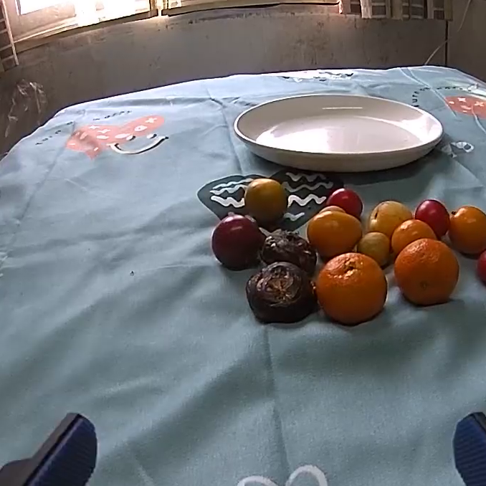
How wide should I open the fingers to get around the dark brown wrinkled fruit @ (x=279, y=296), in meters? 0.042 m.
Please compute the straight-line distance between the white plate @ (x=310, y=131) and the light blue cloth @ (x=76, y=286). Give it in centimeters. 36.3 cm.
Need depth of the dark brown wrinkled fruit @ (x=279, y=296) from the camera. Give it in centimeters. 28.2 cm.
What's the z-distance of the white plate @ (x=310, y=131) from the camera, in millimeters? 548 mm.
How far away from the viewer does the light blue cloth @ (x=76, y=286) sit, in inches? 13.0 in.
